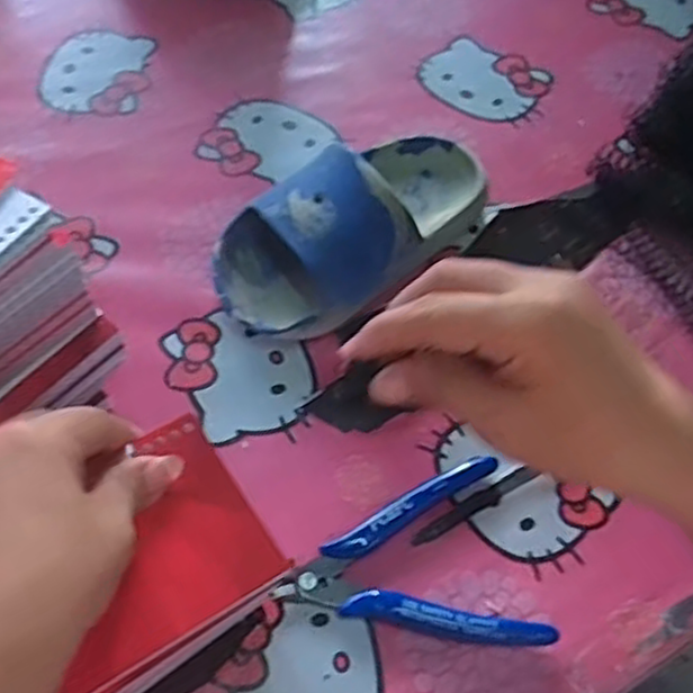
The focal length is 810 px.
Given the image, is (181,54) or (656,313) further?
(181,54)

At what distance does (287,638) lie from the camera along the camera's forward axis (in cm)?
35.4

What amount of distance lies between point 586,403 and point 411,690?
15.1 cm

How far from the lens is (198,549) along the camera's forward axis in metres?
0.310

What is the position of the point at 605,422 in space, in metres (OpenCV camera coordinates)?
(0.090, 0.027, 0.288)

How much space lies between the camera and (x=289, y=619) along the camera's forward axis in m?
0.358

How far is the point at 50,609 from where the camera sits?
234mm

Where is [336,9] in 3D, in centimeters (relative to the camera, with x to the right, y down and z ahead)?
(-0.8, -24.2, 58.9)

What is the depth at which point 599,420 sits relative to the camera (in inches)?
11.36

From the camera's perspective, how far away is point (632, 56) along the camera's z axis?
58.3cm

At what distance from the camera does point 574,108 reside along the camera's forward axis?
554mm

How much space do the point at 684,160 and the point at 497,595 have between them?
296 mm

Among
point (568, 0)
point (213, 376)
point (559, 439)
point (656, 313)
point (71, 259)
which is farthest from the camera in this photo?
point (568, 0)

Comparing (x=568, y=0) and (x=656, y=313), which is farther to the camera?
(x=568, y=0)

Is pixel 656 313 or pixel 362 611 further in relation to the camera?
pixel 656 313

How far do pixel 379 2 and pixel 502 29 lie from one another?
0.090 metres

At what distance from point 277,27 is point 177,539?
402 mm

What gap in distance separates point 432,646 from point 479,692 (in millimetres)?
27

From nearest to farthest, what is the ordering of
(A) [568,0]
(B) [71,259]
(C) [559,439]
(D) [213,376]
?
1. (C) [559,439]
2. (B) [71,259]
3. (D) [213,376]
4. (A) [568,0]

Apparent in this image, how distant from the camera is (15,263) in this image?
0.315 meters

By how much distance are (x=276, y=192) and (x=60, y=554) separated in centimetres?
24.6

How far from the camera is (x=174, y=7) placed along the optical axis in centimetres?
57.0

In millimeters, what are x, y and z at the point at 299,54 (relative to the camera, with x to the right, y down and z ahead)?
(-33, -202, 565)
